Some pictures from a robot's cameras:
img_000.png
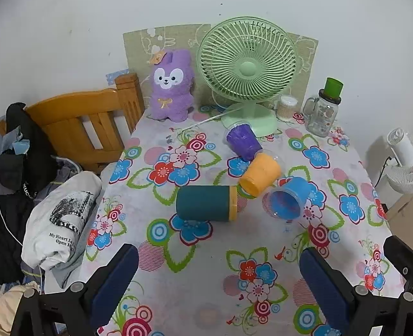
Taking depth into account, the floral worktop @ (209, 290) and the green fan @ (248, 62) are 433 mm apart.
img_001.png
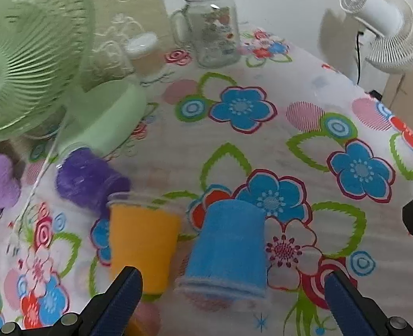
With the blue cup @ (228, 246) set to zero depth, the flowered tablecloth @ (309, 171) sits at 83 mm.
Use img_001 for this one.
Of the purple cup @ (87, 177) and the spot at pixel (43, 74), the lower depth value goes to the spot at pixel (43, 74).
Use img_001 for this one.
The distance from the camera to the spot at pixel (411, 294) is 152 mm.
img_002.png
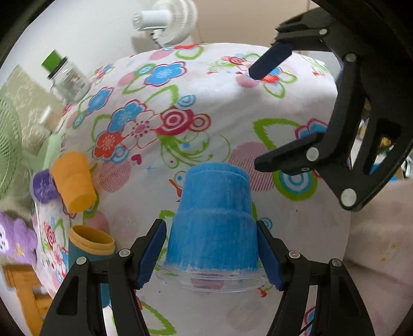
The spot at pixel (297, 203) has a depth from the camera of 154 mm.
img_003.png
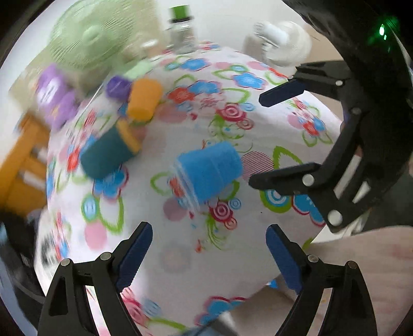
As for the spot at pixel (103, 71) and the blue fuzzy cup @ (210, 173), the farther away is the spot at pixel (103, 71).
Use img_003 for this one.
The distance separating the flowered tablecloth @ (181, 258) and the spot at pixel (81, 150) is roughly 332 mm.
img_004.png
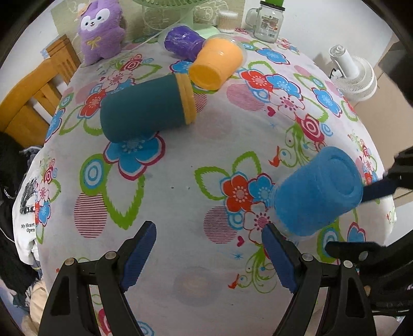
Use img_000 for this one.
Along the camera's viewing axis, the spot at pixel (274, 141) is 534 mm out.
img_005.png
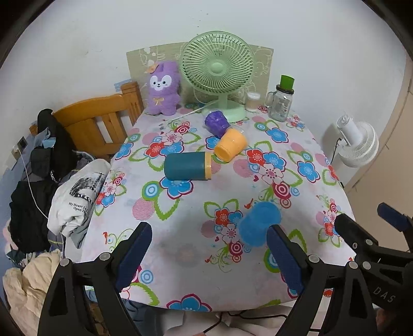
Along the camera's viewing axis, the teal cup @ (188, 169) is 356 mm out.
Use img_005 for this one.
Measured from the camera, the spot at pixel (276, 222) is 236 mm away.
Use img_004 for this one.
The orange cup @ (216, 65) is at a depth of 172 mm.
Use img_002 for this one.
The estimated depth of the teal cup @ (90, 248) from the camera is 128 mm.
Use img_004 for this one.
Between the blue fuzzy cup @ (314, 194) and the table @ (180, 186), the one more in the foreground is the blue fuzzy cup.
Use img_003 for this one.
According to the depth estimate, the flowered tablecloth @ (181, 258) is 195 mm from the camera.
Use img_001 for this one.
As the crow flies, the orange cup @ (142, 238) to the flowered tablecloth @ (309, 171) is 184 mm.
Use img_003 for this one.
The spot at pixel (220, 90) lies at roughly 312 mm from the camera.
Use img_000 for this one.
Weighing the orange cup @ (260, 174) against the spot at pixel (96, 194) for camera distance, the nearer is the orange cup @ (260, 174).
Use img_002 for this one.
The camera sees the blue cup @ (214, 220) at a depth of 87 mm.
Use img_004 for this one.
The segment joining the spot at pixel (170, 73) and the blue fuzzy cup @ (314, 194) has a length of 279 mm.
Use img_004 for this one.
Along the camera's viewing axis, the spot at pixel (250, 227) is 155 mm out.
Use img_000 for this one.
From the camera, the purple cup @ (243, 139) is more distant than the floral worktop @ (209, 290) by 172 mm.
